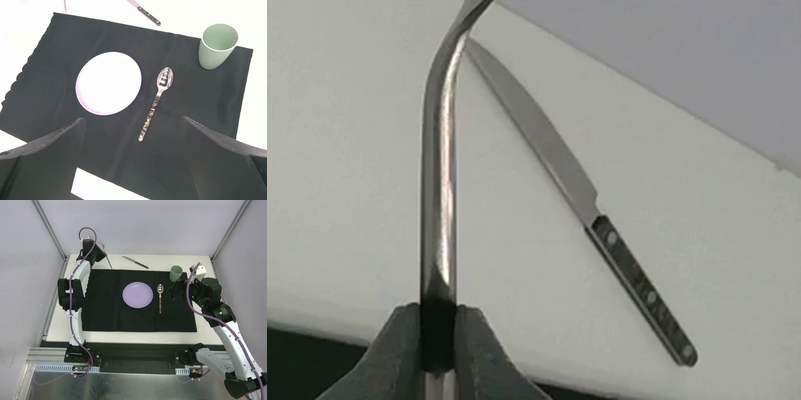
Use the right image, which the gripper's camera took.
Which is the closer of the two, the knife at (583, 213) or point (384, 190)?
point (384, 190)
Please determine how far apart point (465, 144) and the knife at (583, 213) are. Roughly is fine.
81 millimeters
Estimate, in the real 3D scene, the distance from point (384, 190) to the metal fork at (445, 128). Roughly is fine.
175 millimeters
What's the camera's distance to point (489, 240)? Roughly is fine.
348 millimeters
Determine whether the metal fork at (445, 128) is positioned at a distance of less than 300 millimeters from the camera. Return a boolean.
true
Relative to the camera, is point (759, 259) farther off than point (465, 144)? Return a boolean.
true
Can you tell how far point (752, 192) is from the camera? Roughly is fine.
505 millimeters
